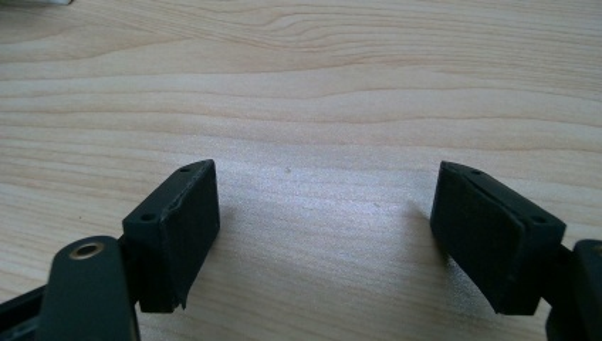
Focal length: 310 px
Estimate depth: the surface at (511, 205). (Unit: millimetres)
Maybe 68 millimetres.
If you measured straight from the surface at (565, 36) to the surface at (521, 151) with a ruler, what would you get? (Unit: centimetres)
I'd say 8.0 centimetres.
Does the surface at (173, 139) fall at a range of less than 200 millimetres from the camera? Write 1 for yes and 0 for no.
1
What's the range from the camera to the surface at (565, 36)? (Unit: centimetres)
15.2 centimetres, roughly.
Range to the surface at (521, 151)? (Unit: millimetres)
Looks like 121 millimetres.
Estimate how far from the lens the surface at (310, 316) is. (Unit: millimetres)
Approximately 93 millimetres.
